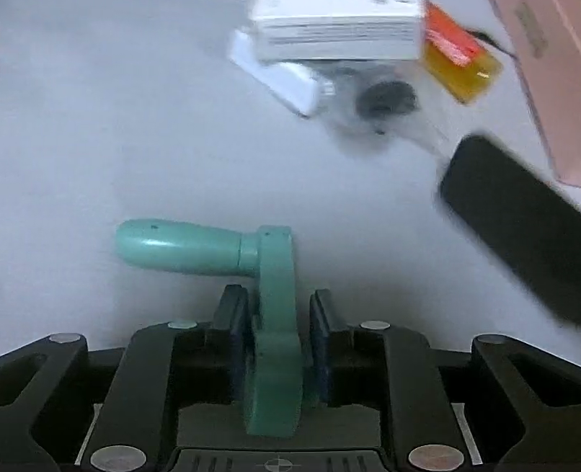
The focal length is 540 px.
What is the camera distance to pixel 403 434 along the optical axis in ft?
0.228

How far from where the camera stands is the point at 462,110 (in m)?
0.262

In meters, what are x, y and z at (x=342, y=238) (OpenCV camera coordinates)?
(0.019, 0.001, 0.197)

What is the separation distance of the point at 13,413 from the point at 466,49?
253 mm

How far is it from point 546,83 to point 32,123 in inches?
10.17

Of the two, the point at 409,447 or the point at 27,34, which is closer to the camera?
the point at 409,447

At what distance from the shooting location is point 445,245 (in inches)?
8.21

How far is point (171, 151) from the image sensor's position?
0.198m

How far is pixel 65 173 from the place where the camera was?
17.9 centimetres

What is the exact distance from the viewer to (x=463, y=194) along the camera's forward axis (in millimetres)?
207

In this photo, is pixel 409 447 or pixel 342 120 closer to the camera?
pixel 409 447

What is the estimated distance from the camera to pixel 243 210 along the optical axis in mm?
192

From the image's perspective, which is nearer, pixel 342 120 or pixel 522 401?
pixel 522 401

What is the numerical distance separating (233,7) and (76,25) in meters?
0.083

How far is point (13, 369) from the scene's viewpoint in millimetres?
82

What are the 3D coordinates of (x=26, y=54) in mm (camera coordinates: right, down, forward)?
(-114, -76, 204)

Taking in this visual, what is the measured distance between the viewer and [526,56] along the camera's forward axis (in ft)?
0.950

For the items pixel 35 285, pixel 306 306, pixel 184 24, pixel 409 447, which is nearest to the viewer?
pixel 409 447

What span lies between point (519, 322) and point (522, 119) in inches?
5.12

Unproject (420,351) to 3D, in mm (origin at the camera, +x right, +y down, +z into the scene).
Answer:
(23, 21, 93)

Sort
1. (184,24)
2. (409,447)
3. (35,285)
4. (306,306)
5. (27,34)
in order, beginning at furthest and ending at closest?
(184,24)
(27,34)
(306,306)
(35,285)
(409,447)

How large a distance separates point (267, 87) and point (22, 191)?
115mm

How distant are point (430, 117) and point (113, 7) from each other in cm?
16.5
